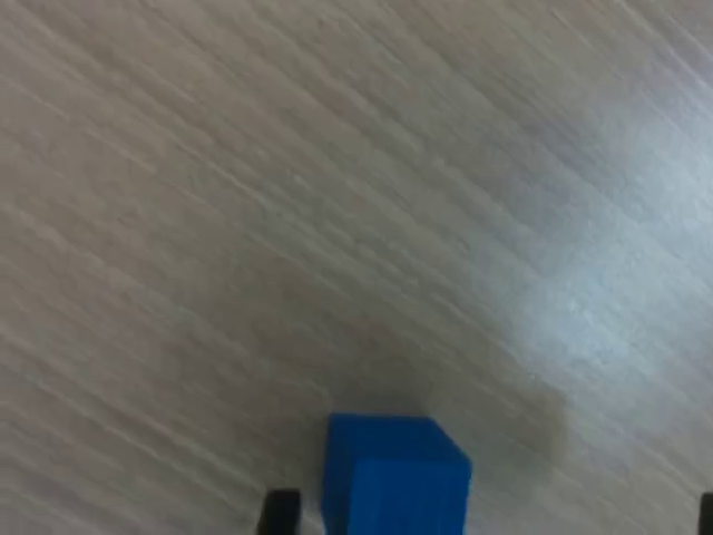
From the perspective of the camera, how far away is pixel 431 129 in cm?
15.1

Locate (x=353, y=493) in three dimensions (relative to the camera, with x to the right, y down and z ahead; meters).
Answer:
(0.000, 0.044, 0.135)

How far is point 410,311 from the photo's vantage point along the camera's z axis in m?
0.158

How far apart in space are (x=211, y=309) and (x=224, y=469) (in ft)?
0.124

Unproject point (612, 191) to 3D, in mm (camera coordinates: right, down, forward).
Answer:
(61, -19, 163)

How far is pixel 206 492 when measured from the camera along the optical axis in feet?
0.512

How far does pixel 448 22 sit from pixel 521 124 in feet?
0.092

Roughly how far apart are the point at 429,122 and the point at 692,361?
94 millimetres

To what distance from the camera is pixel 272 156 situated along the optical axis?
145mm

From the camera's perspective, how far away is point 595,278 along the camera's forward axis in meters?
0.167

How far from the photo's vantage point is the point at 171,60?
0.138 meters

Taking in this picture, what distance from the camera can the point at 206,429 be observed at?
15.3cm

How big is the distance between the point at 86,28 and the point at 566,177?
0.354ft

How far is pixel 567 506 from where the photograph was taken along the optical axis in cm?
17.7

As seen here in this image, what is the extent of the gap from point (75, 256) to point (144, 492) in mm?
55

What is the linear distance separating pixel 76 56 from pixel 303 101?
0.148 feet

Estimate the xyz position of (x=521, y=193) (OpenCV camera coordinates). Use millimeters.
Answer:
(39, -18, 159)

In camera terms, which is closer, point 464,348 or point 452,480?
point 452,480

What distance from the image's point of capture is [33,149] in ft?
0.444
